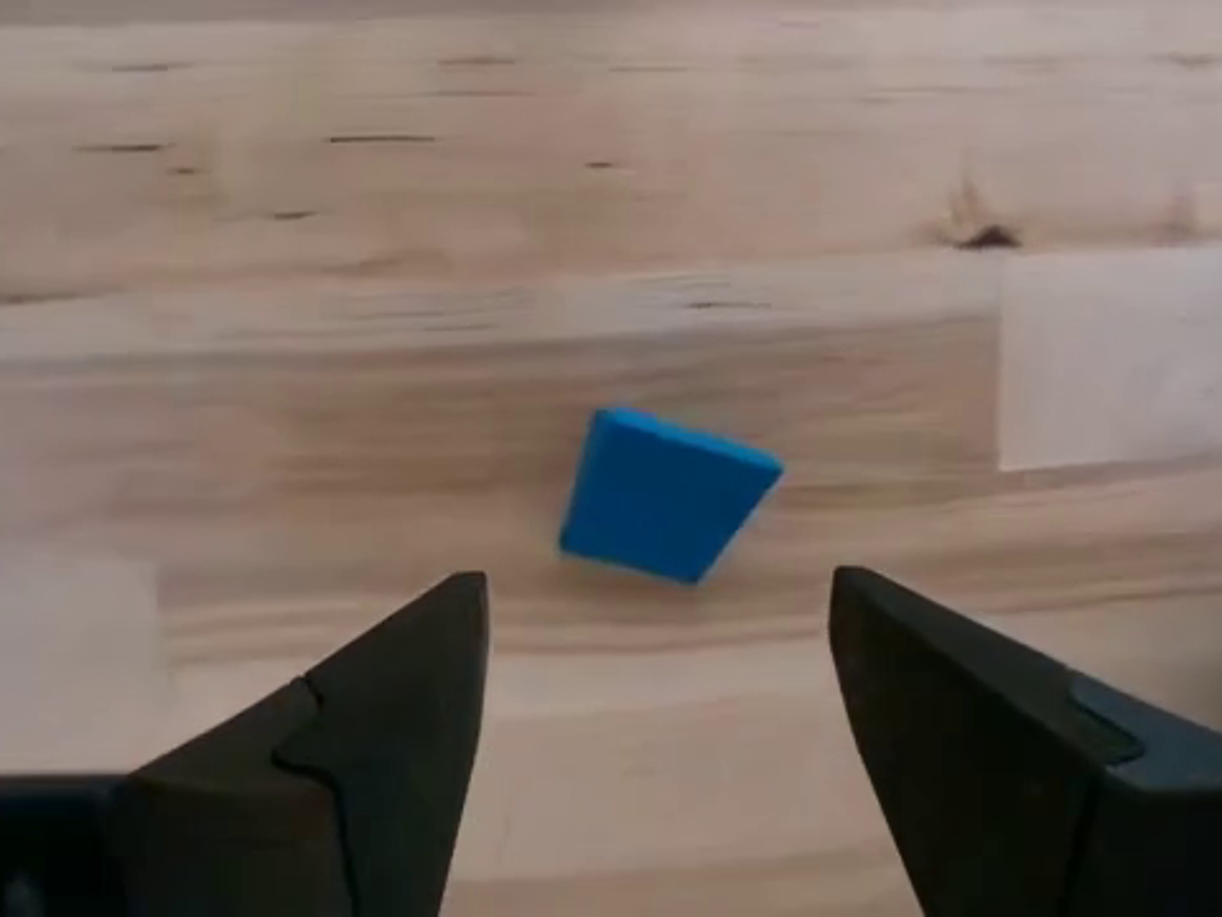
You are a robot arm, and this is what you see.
Tell me the width of the blue block at column 673, row 485 in the real world. (Unit: metres)
Answer: 0.031 m
What's the depth to the blue block at column 673, row 485? (Unit: metres)
Answer: 0.149 m
